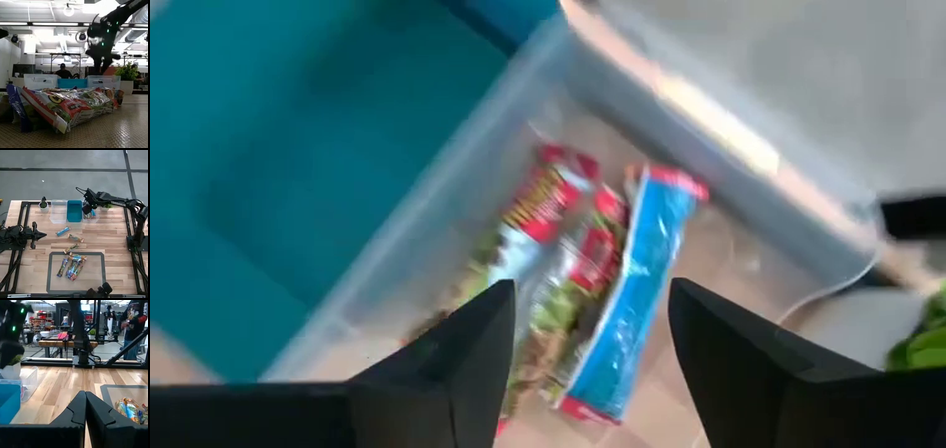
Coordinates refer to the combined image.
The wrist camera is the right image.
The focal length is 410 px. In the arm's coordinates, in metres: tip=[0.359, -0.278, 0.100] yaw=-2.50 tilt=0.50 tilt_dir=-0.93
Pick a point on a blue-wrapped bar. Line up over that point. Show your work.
Blue-wrapped bar: at (629, 289)
Going straight down, the gripper lands at: (579, 287)
Gap right in the image ≈ 0.021 m
Gap up in the image ≈ -0.001 m
Image right, in the arm's axes = (cos(yaw), sin(yaw)) = (cos(-2.50), sin(-2.50)) = (-0.801, -0.598)
Image up, in the arm's axes = (-sin(yaw), cos(yaw)) = (0.598, -0.801)
Move = gap right × image right + gap up × image up = 0.021 × (-0.801, -0.598) + (-0.001) × (0.598, -0.801) = (-0.017, -0.012) m
New position = tip + move = (0.359, -0.278) + (-0.017, -0.012) = (0.342, -0.290) m
Distance to move = √((-0.017)² + (-0.012)²) = 0.021 m
Lined up before moving (within 0.02 m)? 0.021 ≥ 0.02, so no
